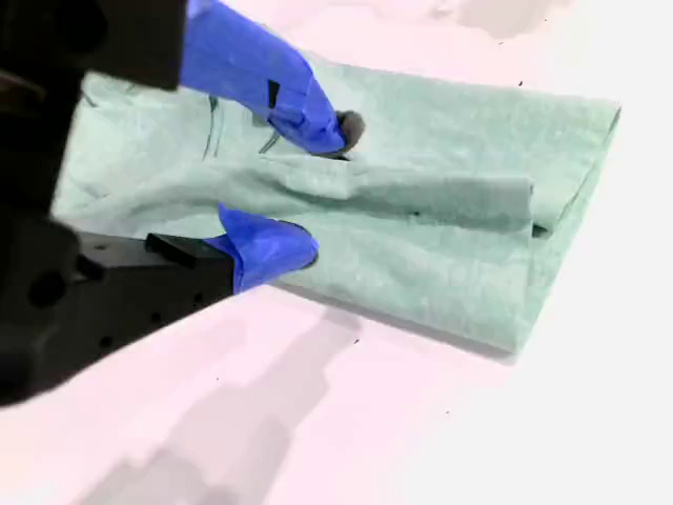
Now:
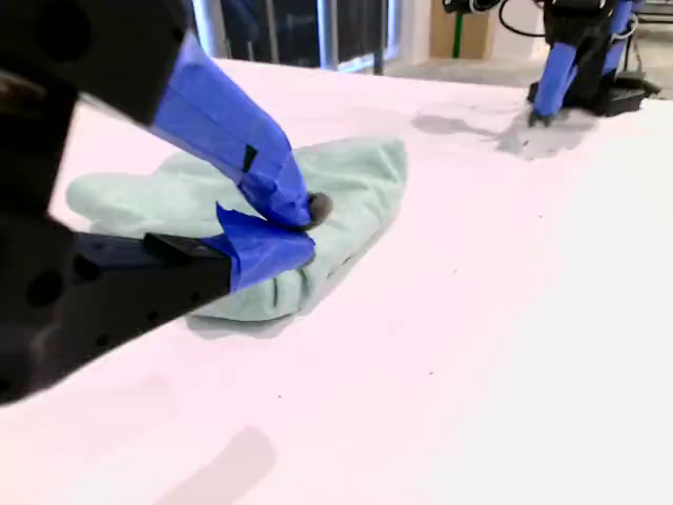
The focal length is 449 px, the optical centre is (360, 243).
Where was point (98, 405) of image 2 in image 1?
[69, 396]
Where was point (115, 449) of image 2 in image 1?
[86, 438]
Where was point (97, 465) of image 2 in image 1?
[74, 453]
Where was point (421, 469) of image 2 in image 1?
[332, 449]
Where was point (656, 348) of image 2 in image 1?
[586, 306]
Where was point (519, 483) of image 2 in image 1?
[414, 459]
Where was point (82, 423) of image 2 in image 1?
[59, 414]
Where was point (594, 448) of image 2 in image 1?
[489, 423]
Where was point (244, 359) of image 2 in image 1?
[190, 342]
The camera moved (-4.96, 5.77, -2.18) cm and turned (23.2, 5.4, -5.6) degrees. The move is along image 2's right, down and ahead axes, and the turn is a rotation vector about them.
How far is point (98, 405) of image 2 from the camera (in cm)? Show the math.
In image 1: (69, 396)
Lens distortion: too large to triangulate
Depth ≈ 15.1 cm
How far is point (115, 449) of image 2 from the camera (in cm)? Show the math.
In image 1: (86, 438)
Lens distortion: too large to triangulate
Depth ≈ 13.7 cm
